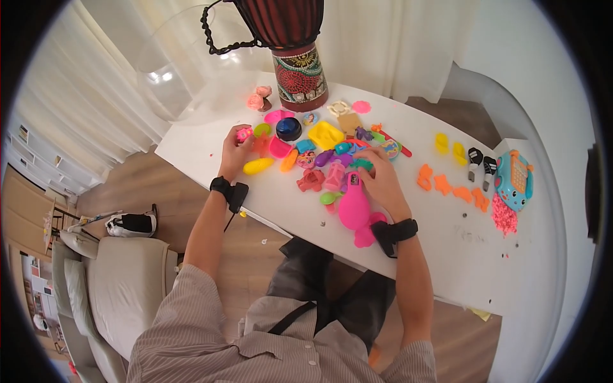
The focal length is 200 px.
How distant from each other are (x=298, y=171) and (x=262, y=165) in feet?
0.298

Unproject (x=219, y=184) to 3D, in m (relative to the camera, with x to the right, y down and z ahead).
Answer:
(-0.183, -0.020, 0.410)

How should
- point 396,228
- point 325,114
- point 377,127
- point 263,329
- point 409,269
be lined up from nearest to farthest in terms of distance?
point 409,269 → point 396,228 → point 263,329 → point 377,127 → point 325,114

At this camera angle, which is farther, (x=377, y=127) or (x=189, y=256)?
(x=377, y=127)

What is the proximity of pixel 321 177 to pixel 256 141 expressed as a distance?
0.662 feet

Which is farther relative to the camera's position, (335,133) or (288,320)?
(335,133)

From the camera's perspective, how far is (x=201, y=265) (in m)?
0.308

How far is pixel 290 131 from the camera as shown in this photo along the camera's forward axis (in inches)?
19.09

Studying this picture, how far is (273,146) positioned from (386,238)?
33.4 centimetres

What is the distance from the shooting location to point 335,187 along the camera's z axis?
0.426 m

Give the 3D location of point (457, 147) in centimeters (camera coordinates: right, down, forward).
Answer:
(42.9, -12.4, 40.5)

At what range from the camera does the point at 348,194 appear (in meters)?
0.415

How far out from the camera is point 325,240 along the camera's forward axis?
16.18 inches

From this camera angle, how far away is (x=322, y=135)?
48.6 centimetres

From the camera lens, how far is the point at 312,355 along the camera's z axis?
25.4 cm

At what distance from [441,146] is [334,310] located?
1.699ft

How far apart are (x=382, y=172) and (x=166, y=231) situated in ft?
4.572

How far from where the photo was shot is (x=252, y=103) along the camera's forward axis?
0.509m

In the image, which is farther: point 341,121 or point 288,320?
point 341,121

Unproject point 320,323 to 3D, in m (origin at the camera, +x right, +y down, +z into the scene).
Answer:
(0.042, 0.305, 0.386)

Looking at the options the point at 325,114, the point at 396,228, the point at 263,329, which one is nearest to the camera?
the point at 396,228

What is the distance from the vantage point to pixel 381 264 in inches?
14.53

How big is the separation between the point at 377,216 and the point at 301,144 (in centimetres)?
24.8
